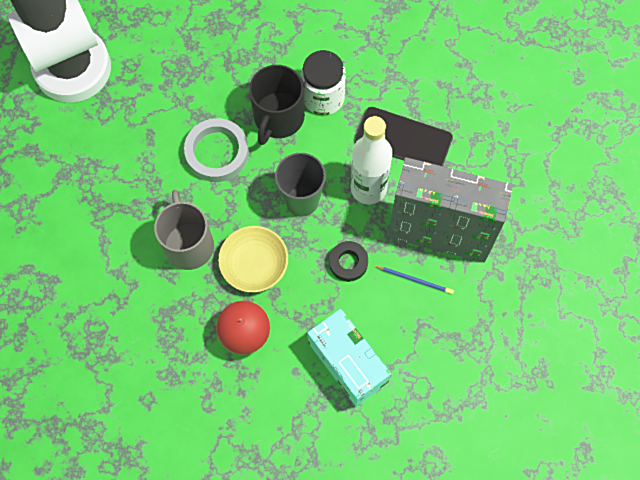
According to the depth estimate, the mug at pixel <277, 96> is 1.64 metres from the camera.
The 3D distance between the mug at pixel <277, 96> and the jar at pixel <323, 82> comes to 0.13 metres.
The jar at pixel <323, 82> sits 1.54 metres from the camera.
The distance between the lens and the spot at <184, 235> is 1.56 metres.
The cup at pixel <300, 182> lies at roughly 1.58 metres from the camera.
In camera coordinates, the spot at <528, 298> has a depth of 1.53 metres.
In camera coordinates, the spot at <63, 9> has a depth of 1.49 metres.
